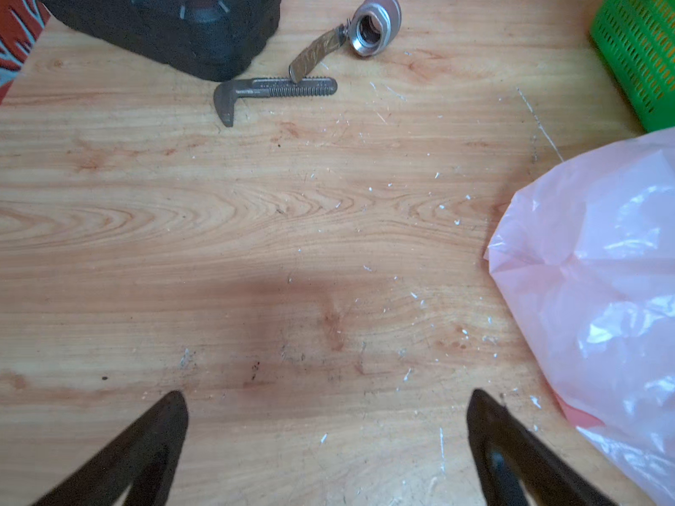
(1) Is the bag at [623, 285] more in the foreground than the hooked metal bolt at [277, 87]?
Solution: Yes
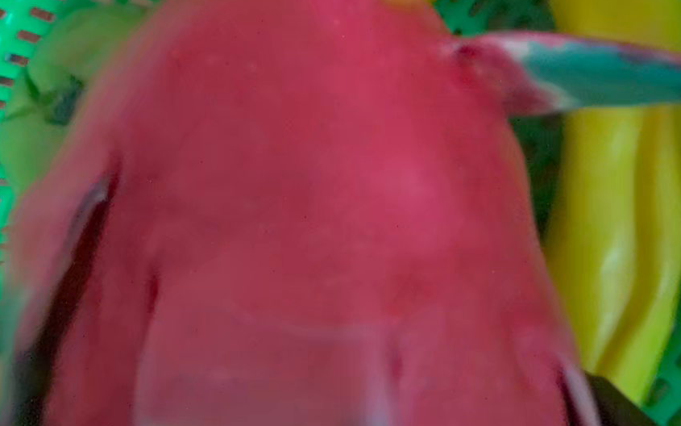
(2) Is the spot at [598, 370] more in the foreground than the spot at [49, 416]?
Solution: No
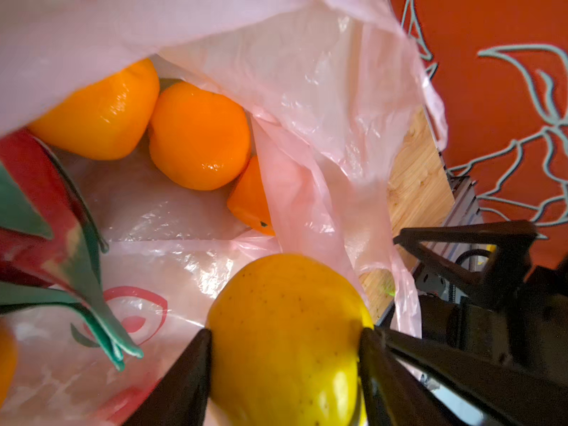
(3) Is the oranges at [196, 136] more in the foreground than the spot at [383, 411]?
Solution: No
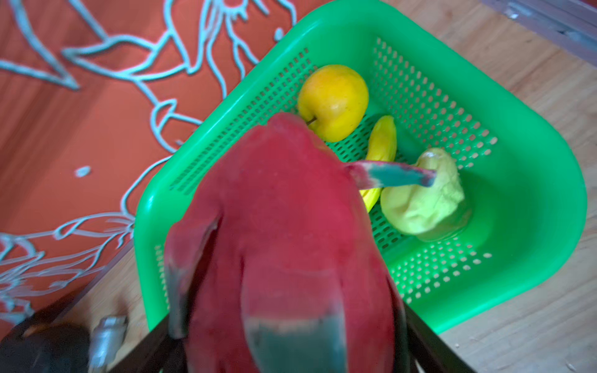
(4) Is the spot at [512, 129] more in the foreground than the spot at [388, 61]?
Solution: Yes
